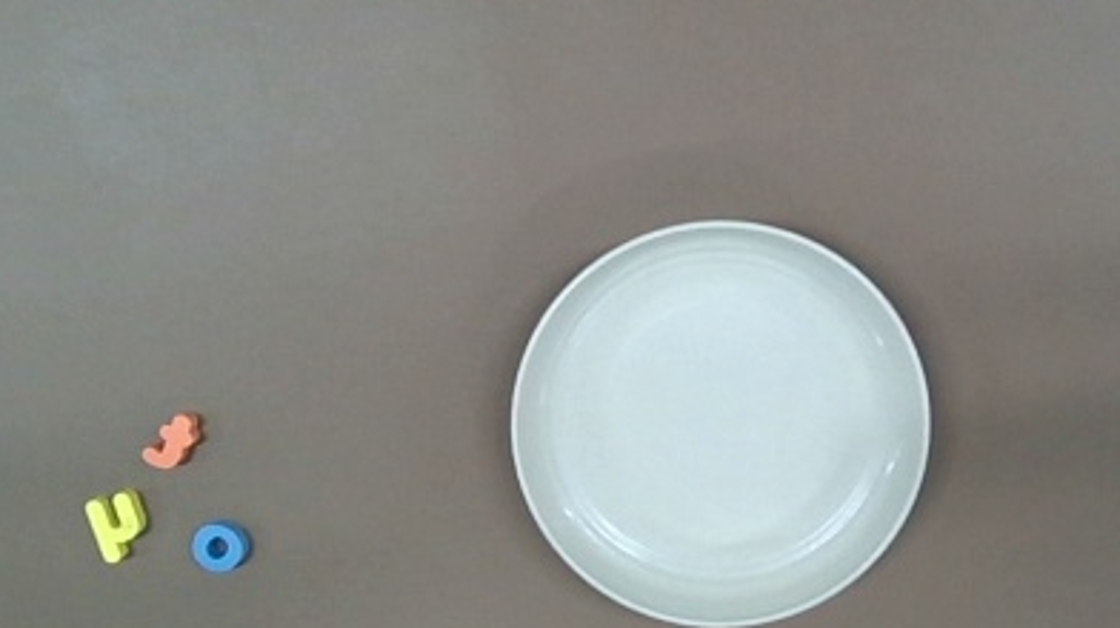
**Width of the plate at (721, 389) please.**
It's about 19.7 cm across.

